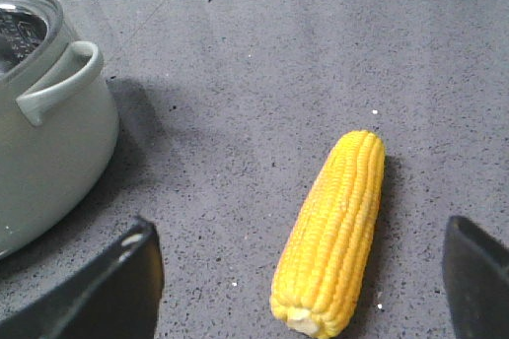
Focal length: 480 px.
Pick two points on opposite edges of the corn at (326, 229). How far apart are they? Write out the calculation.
Actual size ≈ 4.8 cm
Opposite edges: (297, 220), (370, 244)
Size in the image = √((370 - 297)² + (244 - 220)²) = 77 px
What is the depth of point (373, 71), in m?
0.493
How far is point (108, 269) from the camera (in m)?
0.091
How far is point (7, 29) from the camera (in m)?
0.447
